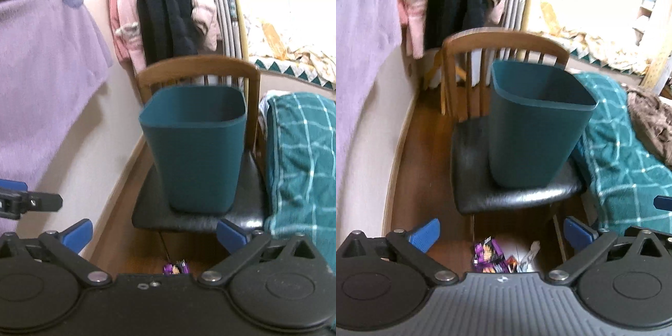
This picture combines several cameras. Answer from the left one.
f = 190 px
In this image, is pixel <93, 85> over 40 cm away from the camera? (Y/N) Y
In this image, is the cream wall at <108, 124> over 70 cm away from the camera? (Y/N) Y
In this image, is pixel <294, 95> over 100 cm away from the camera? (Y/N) N
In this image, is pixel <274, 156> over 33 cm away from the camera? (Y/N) Y
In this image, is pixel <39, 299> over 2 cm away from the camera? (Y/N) Y
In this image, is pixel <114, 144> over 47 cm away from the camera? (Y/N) Y
